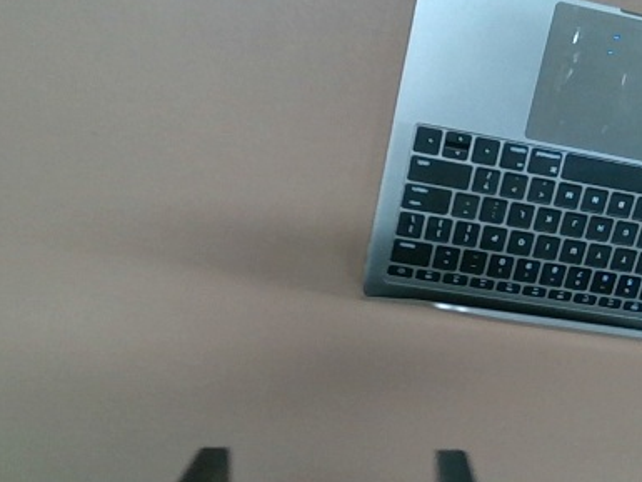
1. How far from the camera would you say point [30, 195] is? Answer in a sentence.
Seen from the camera, point [30, 195] lies at a depth of 41.1 centimeters.
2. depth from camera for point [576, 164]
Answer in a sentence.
The range from the camera to point [576, 164] is 40.8 centimeters.
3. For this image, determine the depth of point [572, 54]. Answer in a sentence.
By my estimate, point [572, 54] is 38.9 centimeters from the camera.
